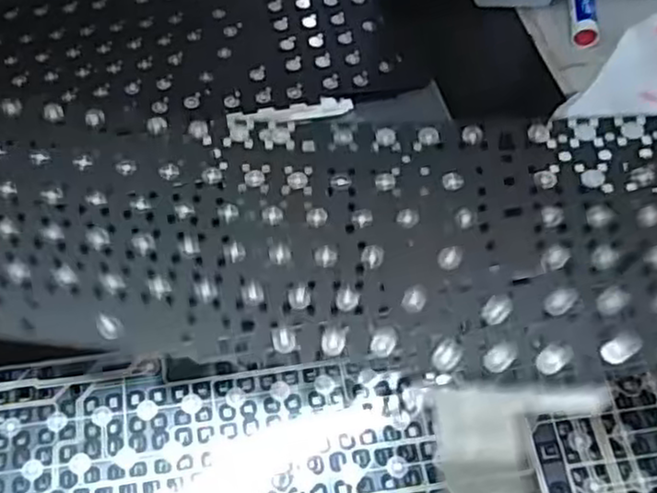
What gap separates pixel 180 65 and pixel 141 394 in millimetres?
228

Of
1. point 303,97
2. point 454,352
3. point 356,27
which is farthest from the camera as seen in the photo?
point 356,27

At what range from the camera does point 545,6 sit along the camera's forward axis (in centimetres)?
51.3

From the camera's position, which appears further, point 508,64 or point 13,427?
point 508,64

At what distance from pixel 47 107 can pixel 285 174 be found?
11.5 cm

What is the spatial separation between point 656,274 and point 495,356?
0.07 m

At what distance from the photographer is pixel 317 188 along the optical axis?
312 millimetres

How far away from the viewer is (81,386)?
0.984ft

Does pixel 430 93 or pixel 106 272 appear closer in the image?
pixel 106 272

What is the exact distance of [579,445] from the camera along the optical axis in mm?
297

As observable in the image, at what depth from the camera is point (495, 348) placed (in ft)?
0.89

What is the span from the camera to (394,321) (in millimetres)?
280

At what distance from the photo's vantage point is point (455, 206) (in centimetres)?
30.4

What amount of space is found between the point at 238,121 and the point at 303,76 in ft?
0.40

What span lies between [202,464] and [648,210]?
20.5 cm

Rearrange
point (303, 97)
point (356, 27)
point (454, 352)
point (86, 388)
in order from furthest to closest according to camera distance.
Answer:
point (356, 27), point (303, 97), point (86, 388), point (454, 352)

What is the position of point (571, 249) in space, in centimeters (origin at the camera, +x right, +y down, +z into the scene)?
(9.3, 0.2, 28.6)

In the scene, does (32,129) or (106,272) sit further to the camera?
(32,129)

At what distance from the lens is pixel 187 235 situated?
29.8cm

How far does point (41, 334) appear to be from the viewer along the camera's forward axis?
10.61 inches

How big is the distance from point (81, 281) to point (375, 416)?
13.2 cm

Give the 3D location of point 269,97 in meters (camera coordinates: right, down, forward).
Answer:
(-0.037, -0.089, 0.431)

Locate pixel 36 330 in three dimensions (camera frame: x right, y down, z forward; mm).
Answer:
(-114, 33, 270)
